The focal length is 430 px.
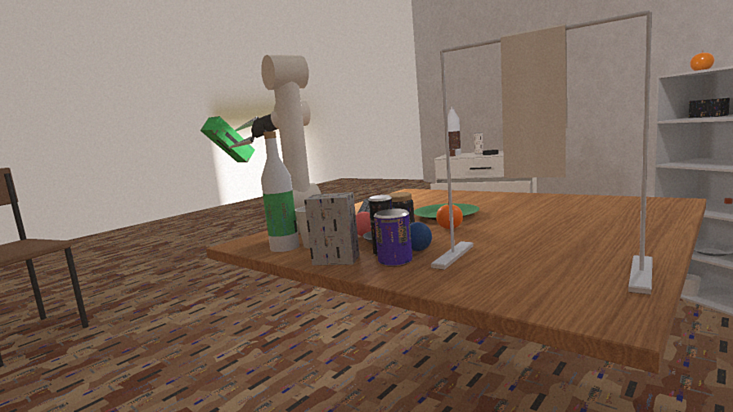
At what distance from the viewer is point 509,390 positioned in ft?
4.61

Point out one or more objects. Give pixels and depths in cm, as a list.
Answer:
- box [227, 139]: 164.8 cm
- can [393, 237]: 87.6 cm
- ball [420, 236]: 94.8 cm
- bottle [278, 199]: 105.9 cm

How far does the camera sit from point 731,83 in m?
1.86

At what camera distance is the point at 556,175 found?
29.94 inches

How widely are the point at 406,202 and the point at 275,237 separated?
1.137 feet

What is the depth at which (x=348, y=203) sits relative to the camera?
36.18 inches

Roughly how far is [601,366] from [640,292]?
100.6 cm

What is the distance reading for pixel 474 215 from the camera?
1.28 m

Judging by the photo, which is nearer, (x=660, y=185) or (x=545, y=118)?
(x=545, y=118)

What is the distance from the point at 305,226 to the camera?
107.1cm

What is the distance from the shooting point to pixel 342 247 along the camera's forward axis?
0.93 m

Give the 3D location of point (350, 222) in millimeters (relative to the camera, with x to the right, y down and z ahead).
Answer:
(-34, 36, 924)

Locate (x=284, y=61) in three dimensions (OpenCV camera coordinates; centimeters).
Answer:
(-22.4, -39.3, 116.3)

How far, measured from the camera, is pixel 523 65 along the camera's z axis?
2.478 ft

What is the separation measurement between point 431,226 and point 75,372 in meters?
1.64

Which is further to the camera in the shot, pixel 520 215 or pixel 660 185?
pixel 660 185

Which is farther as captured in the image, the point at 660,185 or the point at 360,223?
the point at 660,185

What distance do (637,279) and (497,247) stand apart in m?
0.30
